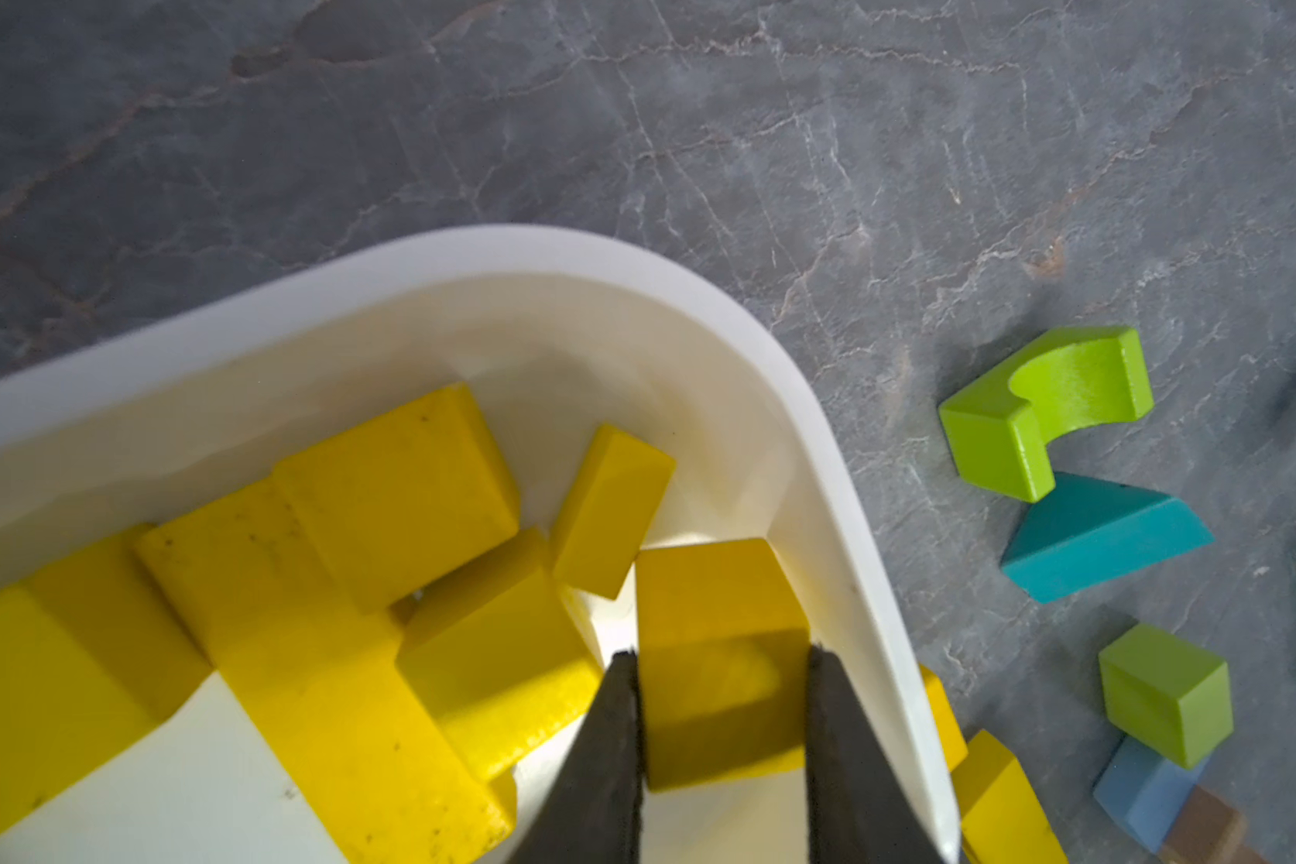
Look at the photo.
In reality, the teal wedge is 3.5 cm wide.
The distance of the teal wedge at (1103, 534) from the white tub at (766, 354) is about 15.7 cm.
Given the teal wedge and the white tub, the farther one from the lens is the teal wedge.
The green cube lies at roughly 19.1 cm from the camera.
